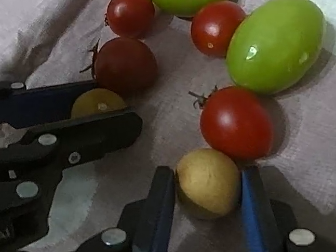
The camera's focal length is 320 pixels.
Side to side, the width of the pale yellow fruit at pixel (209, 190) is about 0.022 meters.
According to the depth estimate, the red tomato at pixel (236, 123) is 0.119 meters from the camera.
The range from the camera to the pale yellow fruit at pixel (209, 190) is 0.107 meters.
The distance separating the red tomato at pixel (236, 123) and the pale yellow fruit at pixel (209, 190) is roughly 0.027 meters.
